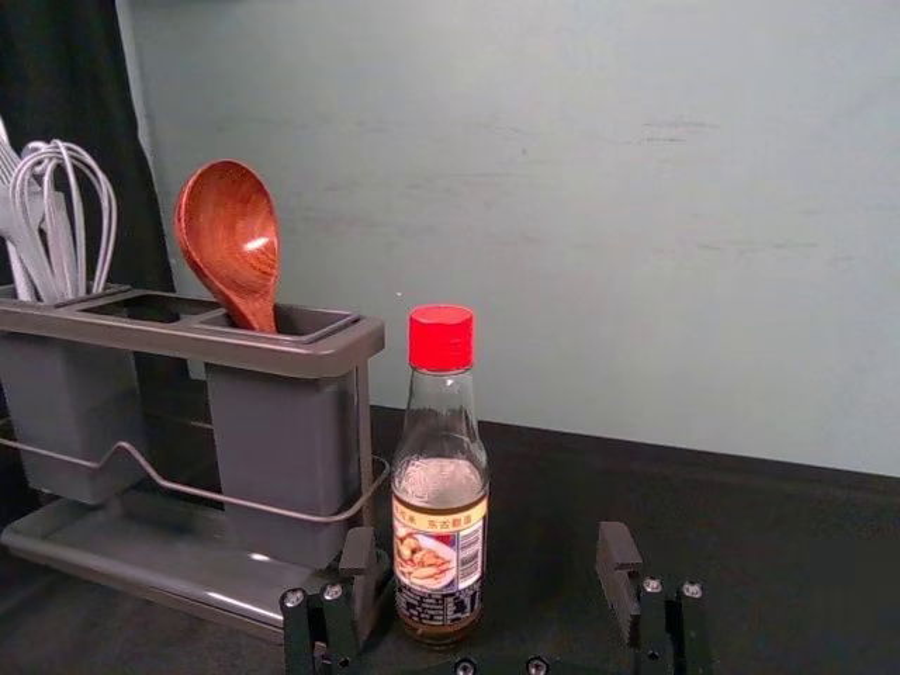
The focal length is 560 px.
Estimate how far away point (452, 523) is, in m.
0.249
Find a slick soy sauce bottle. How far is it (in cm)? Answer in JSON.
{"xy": [442, 513], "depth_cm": 24.7}
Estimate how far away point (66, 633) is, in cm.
28.4
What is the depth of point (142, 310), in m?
0.307
